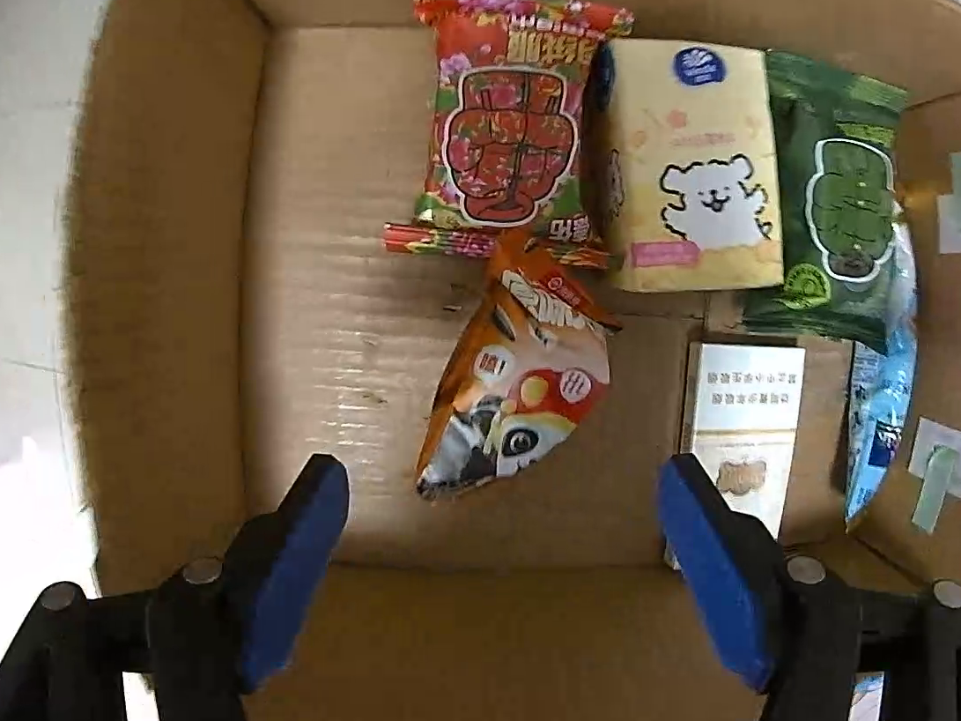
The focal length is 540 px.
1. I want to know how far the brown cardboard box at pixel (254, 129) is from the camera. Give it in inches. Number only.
8.1
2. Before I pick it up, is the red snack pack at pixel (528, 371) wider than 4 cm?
yes
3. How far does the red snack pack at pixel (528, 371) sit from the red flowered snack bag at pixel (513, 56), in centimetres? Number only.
11.4
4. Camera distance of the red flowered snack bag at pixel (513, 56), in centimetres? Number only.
18.3
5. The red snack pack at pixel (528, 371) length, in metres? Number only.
0.079
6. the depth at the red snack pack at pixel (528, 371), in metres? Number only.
0.177
